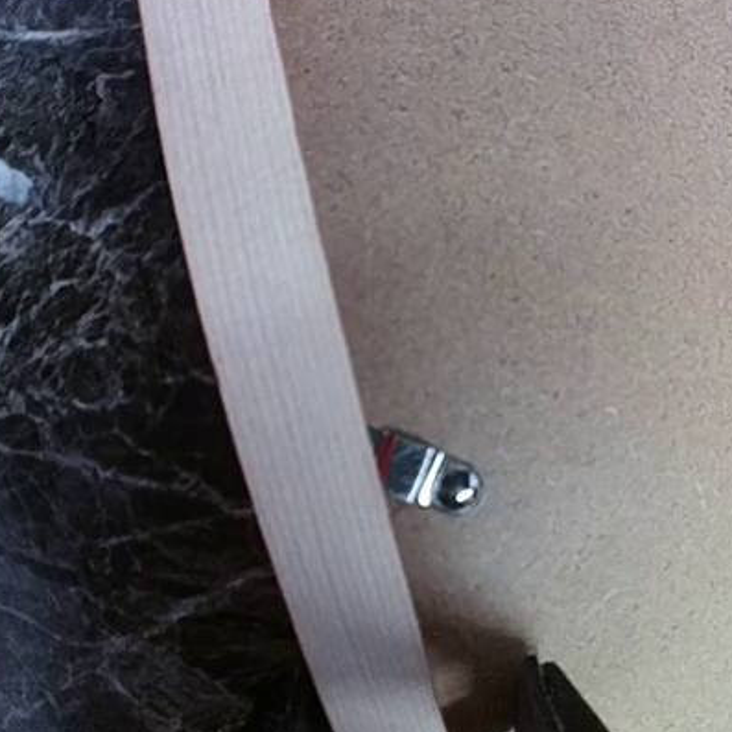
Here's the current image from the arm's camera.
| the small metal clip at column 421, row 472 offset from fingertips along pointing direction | 1.0 cm |
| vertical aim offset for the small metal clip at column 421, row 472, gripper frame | up: 3.8 cm |
